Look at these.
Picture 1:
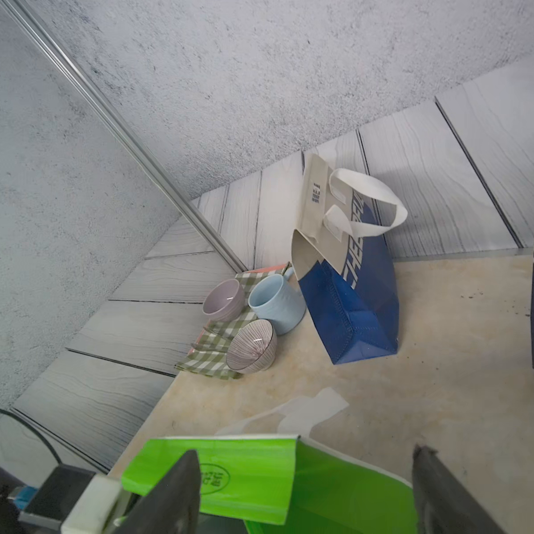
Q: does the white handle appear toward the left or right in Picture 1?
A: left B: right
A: B
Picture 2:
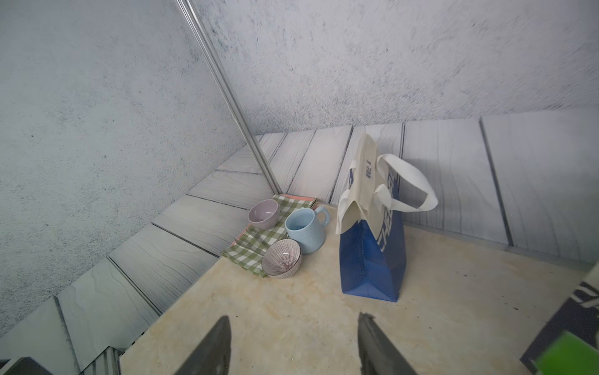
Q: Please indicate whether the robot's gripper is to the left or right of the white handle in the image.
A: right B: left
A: B
